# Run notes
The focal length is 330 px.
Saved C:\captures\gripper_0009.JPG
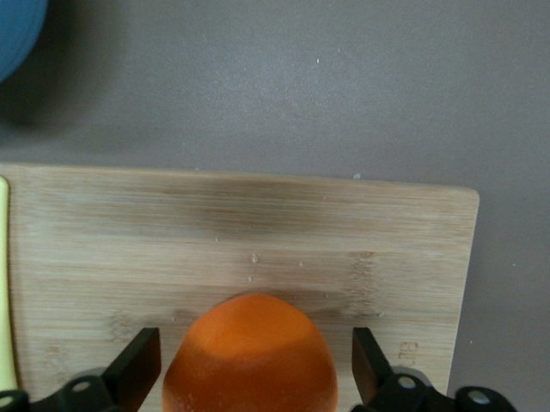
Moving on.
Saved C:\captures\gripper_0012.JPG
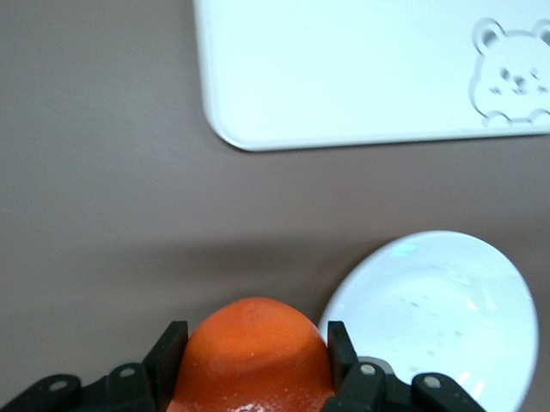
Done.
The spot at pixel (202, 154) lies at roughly 27.0cm from the camera.
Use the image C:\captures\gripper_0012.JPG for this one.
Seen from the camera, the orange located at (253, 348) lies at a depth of 13.5cm.
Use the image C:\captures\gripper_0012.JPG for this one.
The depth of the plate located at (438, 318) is 31.4cm.
